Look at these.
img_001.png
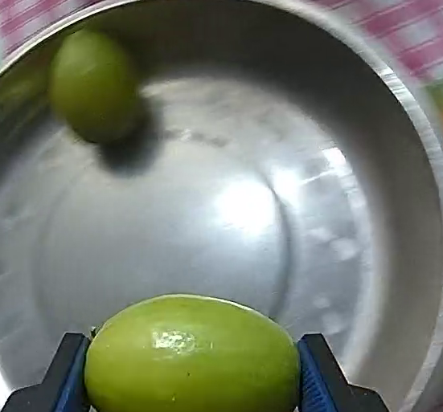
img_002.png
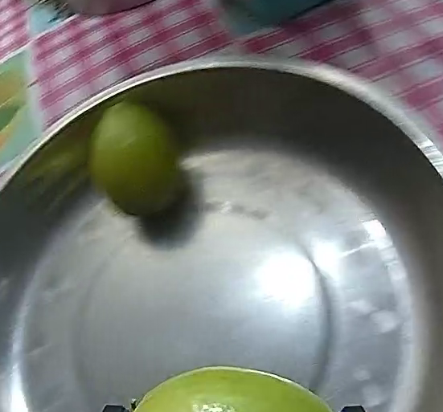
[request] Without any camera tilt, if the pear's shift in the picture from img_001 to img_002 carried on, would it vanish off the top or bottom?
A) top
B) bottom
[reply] B) bottom
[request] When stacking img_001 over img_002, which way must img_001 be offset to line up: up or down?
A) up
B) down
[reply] B) down
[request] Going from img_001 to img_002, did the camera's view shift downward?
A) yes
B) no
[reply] B) no
